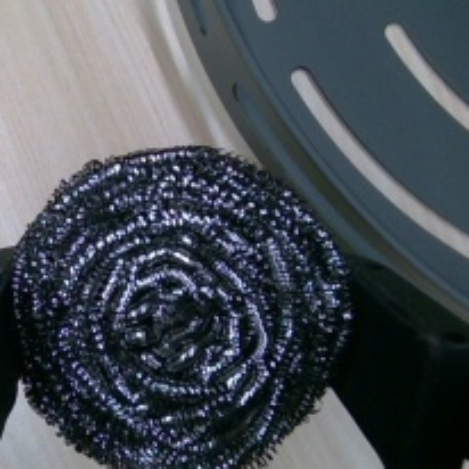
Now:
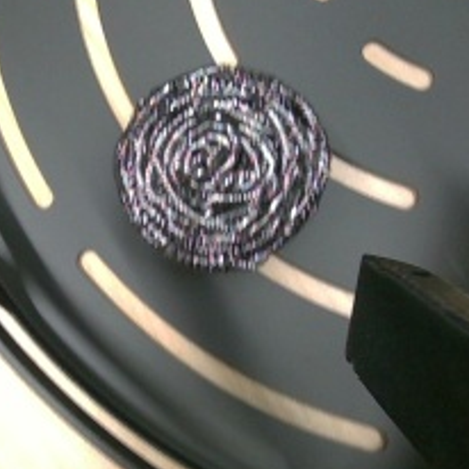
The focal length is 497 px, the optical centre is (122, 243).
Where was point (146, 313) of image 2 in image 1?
[343, 133]
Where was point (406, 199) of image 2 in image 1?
out of view
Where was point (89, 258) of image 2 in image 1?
[299, 75]
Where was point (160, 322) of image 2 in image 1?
[353, 144]
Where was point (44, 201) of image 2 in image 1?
[266, 14]
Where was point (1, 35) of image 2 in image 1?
out of view
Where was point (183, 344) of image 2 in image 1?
[370, 167]
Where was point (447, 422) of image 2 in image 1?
on the gripper
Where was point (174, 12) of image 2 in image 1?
out of view
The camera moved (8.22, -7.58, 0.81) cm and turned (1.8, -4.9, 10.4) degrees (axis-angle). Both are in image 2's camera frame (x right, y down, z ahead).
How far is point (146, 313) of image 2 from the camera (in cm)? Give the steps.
Same point in image 1: (343, 133)
Lens distortion: small
Without the rotation = (343, 133) rotated by (-1.8, 4.9, -10.4) degrees = (370, 102)
Disparity in x = 370 - 146 = 224 px
Pixels from centre = 370 - 122 = 248 px
Depth = (focal length * move right - pixels from centre * move ahead) / disparity = (497 * 8.22 - 248 * 0.81) / 224 = (4085.34 - 200.88) / 224 = 3884.46 / 224 = 17.3 cm
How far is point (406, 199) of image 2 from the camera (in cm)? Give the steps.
Same point in image 1: out of view, so can't triangulate
Depth ≈ 16.7 cm
